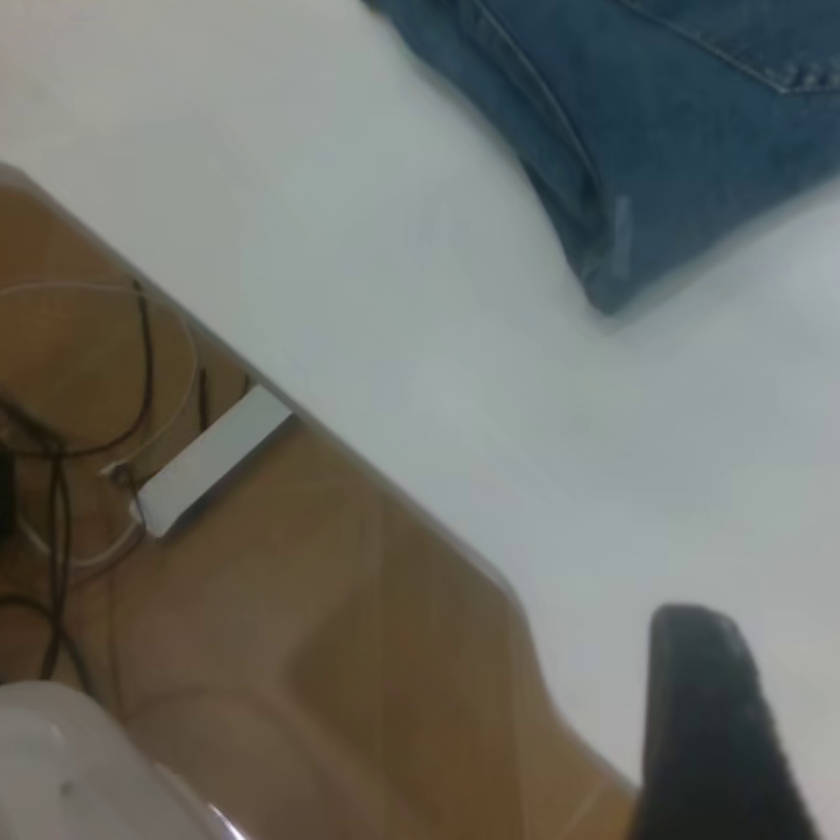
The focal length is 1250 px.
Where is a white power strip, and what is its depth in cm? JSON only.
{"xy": [211, 462], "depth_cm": 155.6}
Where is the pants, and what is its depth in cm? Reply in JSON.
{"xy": [736, 38], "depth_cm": 50.1}
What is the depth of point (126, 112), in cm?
60.1
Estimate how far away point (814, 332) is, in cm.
48.6
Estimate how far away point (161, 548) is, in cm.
153.3
